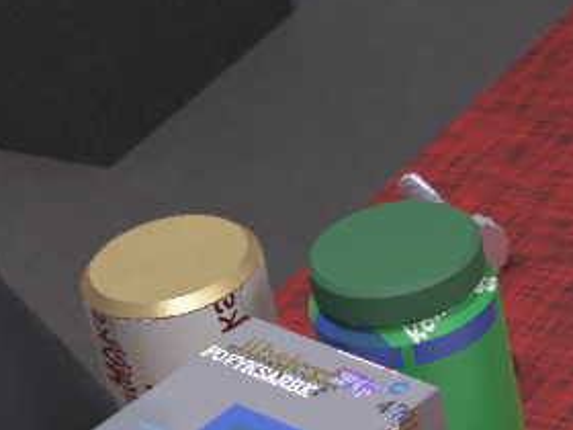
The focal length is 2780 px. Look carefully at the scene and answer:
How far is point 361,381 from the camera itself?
0.76 m

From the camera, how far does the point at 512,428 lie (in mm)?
962

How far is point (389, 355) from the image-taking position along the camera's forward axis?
0.93 m

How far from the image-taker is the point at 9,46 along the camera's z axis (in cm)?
290.6
